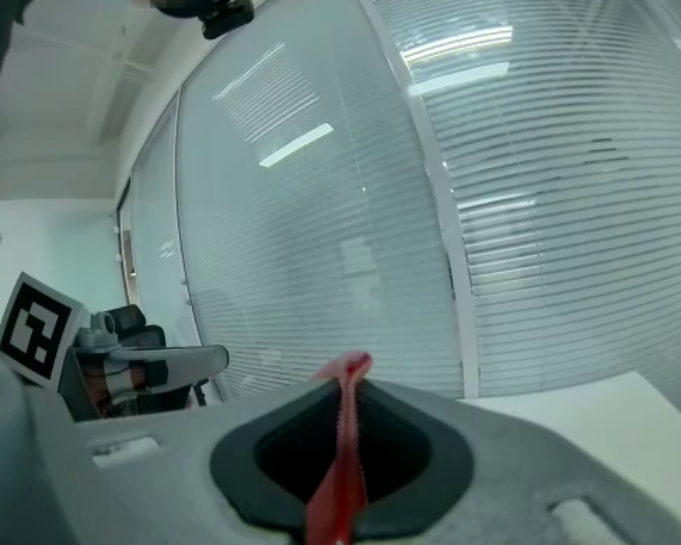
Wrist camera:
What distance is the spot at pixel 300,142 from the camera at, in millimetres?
536 mm.

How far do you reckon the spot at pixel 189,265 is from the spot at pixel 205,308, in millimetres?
221 mm.

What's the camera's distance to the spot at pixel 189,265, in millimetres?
877 mm.

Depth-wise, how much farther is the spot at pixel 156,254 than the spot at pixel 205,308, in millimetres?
235 mm.

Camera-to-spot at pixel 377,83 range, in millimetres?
420 mm.

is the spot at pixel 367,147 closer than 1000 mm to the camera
Yes.

